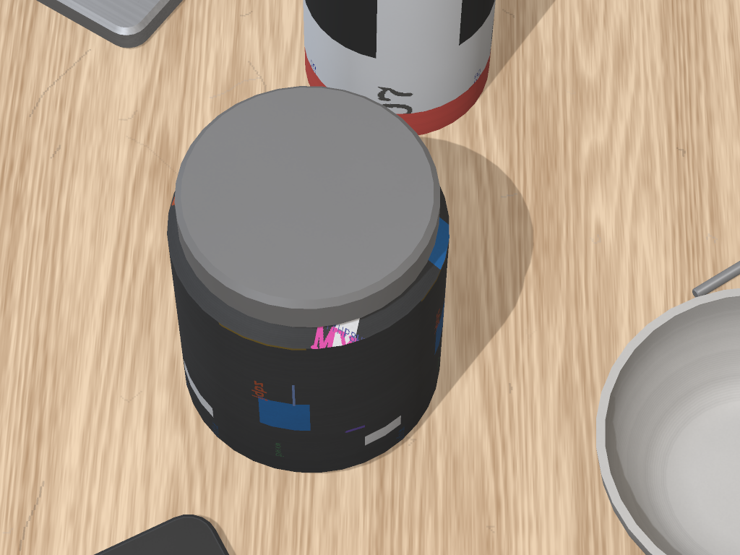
(1) Which is farther from the spot the photo was taken from, the jar at (309, 277) or the surface at (475, 79)? Use a full sentence.
Solution: Between the jar at (309, 277) and the surface at (475, 79), the greater distance from the camera belongs to the surface at (475, 79).
(2) I want to know how far the surface at (199, 328) is from the camera. (Unit: cm) Use a full sentence.
Solution: By my estimate, the surface at (199, 328) is 70.6cm from the camera.
(3) Find the depth of the surface at (442, 178). (Unit: cm) Tell me briefly.
Solution: The camera depth at the surface at (442, 178) is 82.5cm.
(4) Work out how far the surface at (175, 531) is from the camera's viewpoint. (Unit: cm) Use a full sentence.
Solution: By my estimate, the surface at (175, 531) is 74.3cm from the camera.
(5) distance camera the surface at (313, 69)
(Unit: cm) Tell me briefly.
Solution: The depth of the surface at (313, 69) is 83.0cm.
(6) Checking: how far is the surface at (417, 332) from my camera right now in cm? Use a full sentence.
Solution: The z-distance from the camera to the surface at (417, 332) is 70.9cm.
(7) How far away does the surface at (450, 268) sit from the point where this was shot in cm? Tell me briefly.
Solution: The surface at (450, 268) lies at roughly 80.6cm from the camera.
